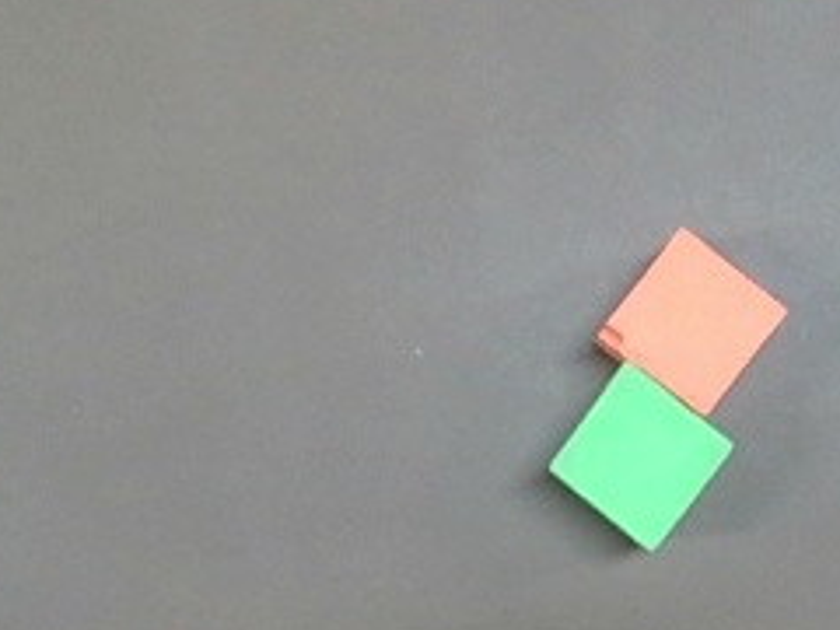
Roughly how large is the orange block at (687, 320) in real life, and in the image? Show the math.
Physical size ≈ 5.9 cm
Opposite edges: (637, 282), (745, 365)
Size in pixels = sqrt((745 - 637)^2 + (365 - 282)^2) = 136 px
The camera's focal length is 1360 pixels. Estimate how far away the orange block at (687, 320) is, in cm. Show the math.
Distance from the camera = focal length * physical size / size in pixels = 1360 * 5.9 / 136 = 59.0 cm
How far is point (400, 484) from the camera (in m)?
0.65
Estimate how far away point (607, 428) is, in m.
0.59
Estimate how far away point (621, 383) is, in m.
0.59
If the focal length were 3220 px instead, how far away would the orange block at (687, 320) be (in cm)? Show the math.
Distance from the camera = focal length * physical size / size in pixels = 3220 * 5.9 / 136 = 139.7 cm
